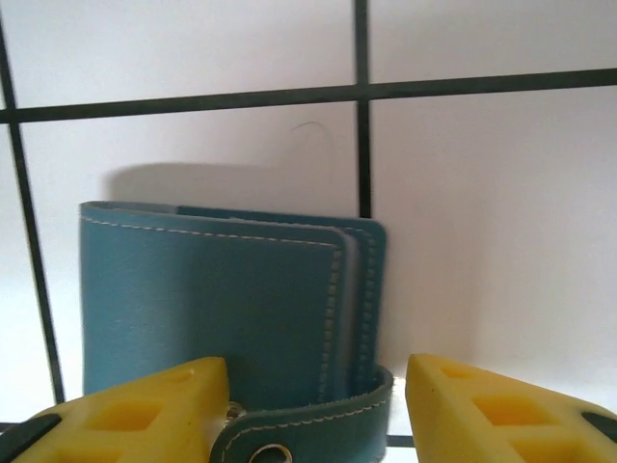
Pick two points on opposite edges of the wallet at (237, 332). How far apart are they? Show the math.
Actual size: about 7.8 cm
Edges: (83, 330), (376, 334)
Size in the image = sqrt((376 - 83)^2 + (334 - 330)^2) = 293 px
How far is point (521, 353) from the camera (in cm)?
10.5
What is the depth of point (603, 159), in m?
0.09
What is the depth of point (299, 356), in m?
0.09
